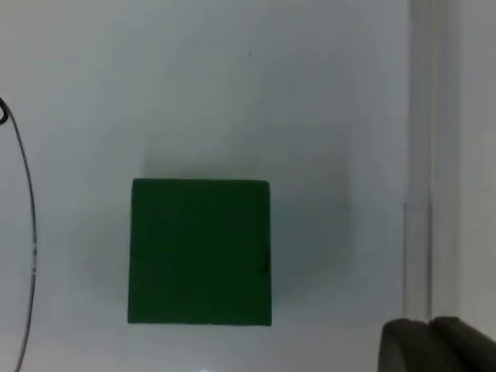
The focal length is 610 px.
Input: Report the depth value at the green cube. Give it in metres. No need to be exact. Tell me briefly.
Output: In camera coordinates, the green cube has a depth of 0.21 metres.
Input: Any idea how wide the green cube is, in metres? No need to be exact. Tell me briefly.
Output: Side to side, the width of the green cube is about 0.05 metres.
